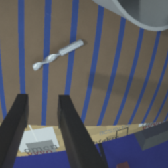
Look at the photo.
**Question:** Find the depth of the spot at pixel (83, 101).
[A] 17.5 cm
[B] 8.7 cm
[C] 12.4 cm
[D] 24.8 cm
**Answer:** [D] 24.8 cm

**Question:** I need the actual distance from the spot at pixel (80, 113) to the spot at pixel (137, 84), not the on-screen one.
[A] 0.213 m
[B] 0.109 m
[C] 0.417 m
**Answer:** [B] 0.109 m

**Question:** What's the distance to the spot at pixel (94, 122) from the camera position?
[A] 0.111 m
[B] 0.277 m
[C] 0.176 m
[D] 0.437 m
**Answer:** [B] 0.277 m

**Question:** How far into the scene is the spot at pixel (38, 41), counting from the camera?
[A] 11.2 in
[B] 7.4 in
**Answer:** [B] 7.4 in

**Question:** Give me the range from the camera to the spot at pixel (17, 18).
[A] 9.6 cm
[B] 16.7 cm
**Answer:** [B] 16.7 cm

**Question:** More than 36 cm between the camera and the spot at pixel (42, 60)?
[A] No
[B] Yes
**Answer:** [A] No

